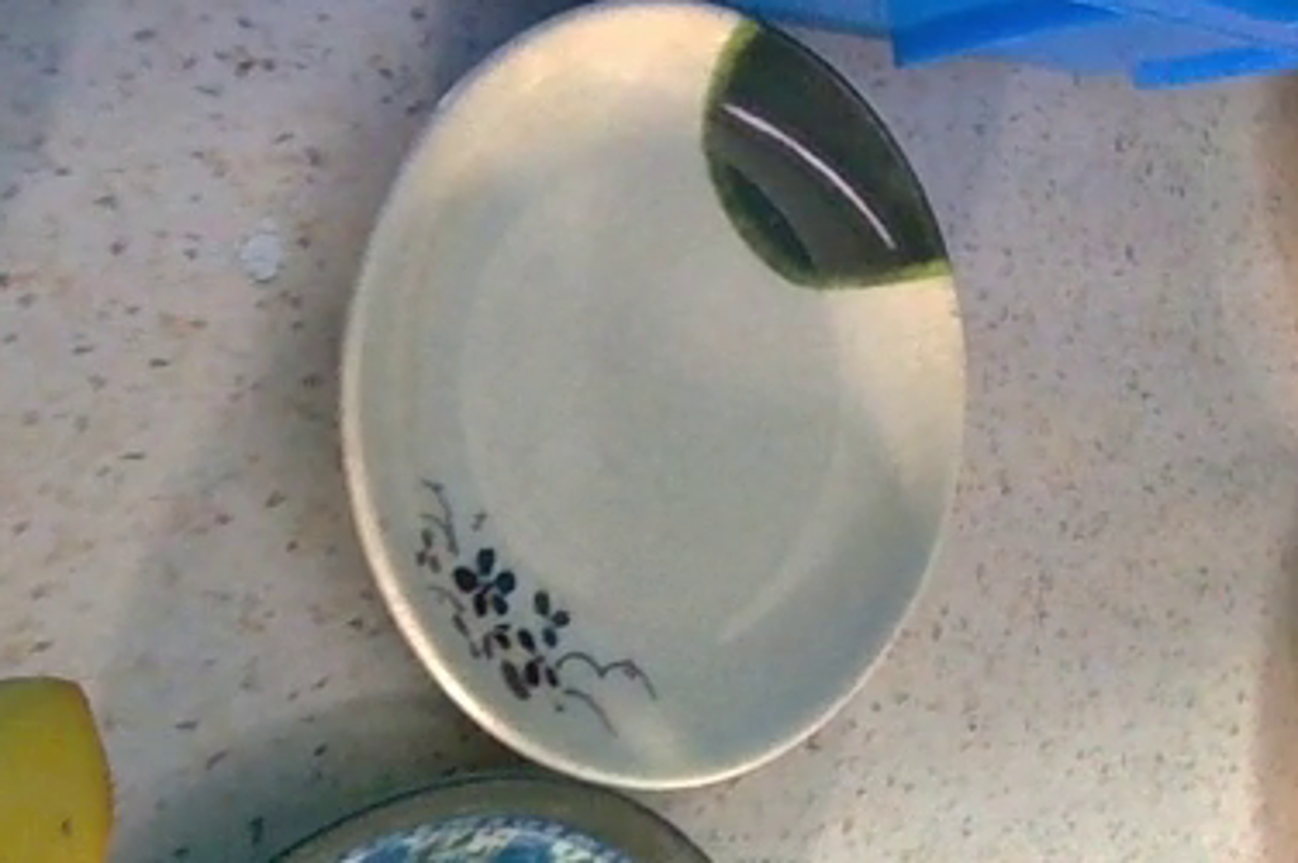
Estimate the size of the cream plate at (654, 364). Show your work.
Real span ≈ 14.8 cm
Opposite edges: (652, 1), (652, 785)
Span in pixels = 785 − 1 = 784 px
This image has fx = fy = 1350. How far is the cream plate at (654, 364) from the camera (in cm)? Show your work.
Depth = focal length × real span / span in pixels = 1350 × 14.8 / 784 = 25.5 cm
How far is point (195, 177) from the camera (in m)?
0.22
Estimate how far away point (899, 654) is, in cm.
31.7
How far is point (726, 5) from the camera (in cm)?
27.8
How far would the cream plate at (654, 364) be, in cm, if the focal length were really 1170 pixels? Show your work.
Depth = focal length × real span / span in pixels = 1170 × 14.8 / 784 = 22.1 cm
